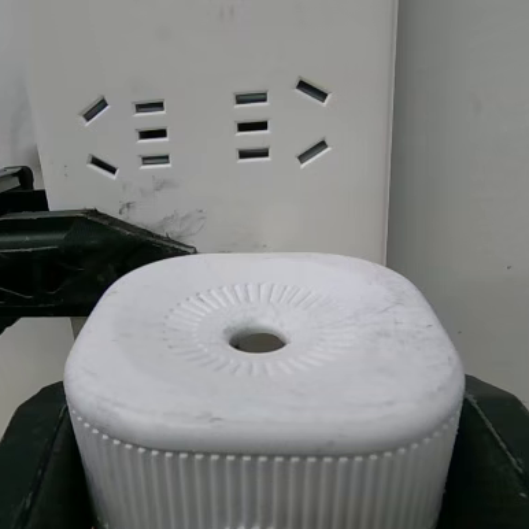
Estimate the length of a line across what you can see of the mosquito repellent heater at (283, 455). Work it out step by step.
Real size ≈ 4.9 cm
Edge pixels: (81, 455), (451, 455)
Apparent size = 451 - 81 = 370 px
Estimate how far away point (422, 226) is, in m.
0.17
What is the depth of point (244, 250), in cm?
13.7
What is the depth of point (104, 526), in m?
0.08
